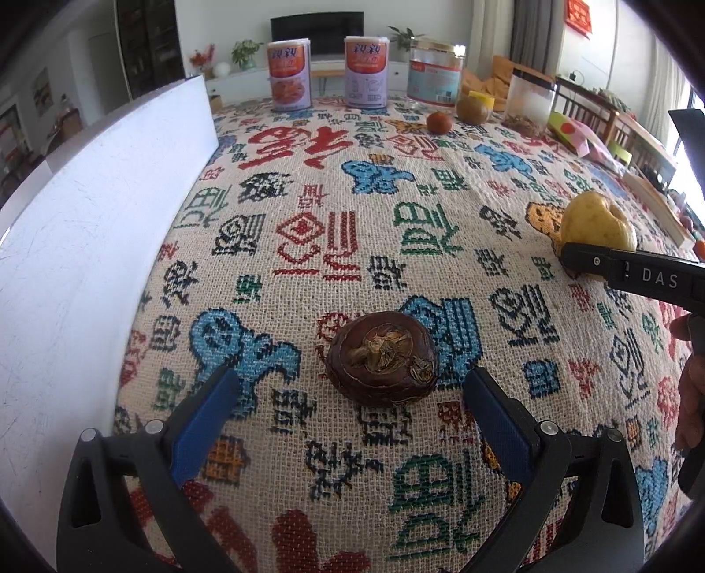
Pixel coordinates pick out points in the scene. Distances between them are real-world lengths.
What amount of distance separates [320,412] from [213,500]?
6.3 centimetres

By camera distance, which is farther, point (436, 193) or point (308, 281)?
point (436, 193)

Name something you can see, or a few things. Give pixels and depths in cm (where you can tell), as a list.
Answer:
- worktop (309,212): 18.1 cm
- lidded tub (531,99): 29.1 cm
- brown kiwi-like fruit (473,109): 30.1 cm
- clear jar (434,73)
- white board (102,212)
- small reddish fruit (439,122): 26.7 cm

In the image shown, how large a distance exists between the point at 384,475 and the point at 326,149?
267 mm

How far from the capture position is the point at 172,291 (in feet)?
0.462

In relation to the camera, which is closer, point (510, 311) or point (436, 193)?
point (510, 311)

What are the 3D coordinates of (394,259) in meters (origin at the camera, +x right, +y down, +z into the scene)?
(0.026, -0.019, 0.154)

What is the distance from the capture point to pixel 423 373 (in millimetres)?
95

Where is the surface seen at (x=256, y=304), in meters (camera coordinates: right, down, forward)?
(-0.048, 0.007, 0.135)

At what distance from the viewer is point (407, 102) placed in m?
0.360

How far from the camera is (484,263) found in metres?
0.153

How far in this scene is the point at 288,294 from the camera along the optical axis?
13.9 cm

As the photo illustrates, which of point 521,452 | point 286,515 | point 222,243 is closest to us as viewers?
point 521,452

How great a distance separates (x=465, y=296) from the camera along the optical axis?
138mm

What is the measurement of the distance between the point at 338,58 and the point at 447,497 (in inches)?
112.88

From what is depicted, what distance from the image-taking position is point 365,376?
93mm

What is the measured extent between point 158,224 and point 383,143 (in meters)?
0.227

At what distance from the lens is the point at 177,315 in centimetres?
13.1
